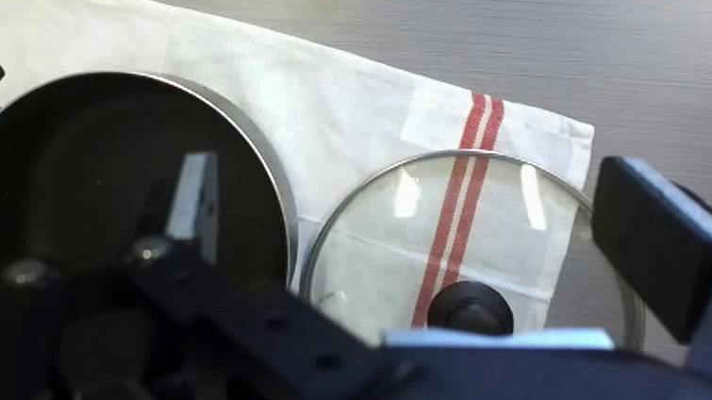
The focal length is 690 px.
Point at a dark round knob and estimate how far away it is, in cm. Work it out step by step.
Location: (471, 308)
Edge pixels: (431, 301), (512, 313)
Apparent size = √((512 - 431)² + (313 - 301)²) = 82 px
Physical size ≈ 5.7 cm
Depth = focal length · physical size / apparent size = 690 · 5.7 / 82 = 48.0 cm
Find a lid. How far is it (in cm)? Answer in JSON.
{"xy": [445, 240], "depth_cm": 53.5}
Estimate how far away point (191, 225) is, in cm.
12.4
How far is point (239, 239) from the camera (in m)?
0.53
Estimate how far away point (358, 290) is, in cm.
54.9
